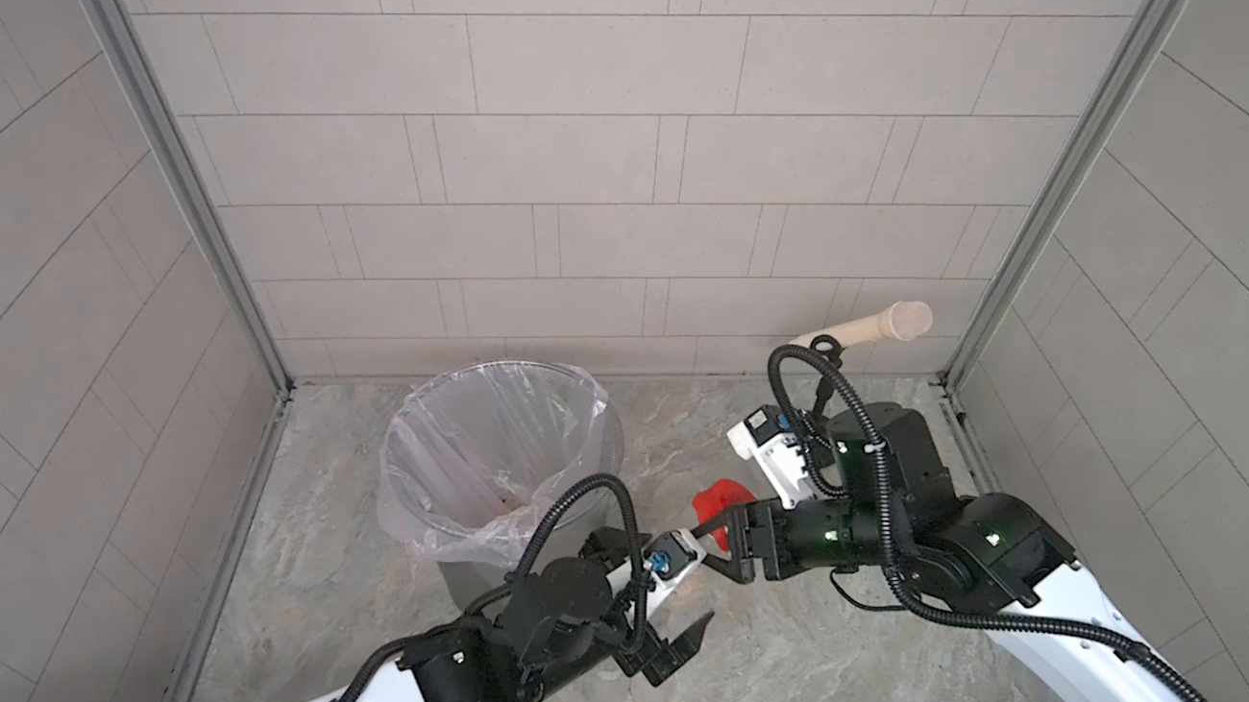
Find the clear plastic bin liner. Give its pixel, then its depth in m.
(465, 451), 0.889 m
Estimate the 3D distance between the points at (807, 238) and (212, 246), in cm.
87.0
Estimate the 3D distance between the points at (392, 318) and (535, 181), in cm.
34.4
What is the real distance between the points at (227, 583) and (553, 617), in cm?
68.9
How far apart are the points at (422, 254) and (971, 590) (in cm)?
87.8
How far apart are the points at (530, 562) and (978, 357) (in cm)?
100.8
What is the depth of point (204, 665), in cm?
89.8
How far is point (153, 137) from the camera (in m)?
0.894
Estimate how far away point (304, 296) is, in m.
1.131
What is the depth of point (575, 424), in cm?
87.5
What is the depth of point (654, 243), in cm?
106.7
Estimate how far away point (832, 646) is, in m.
0.923
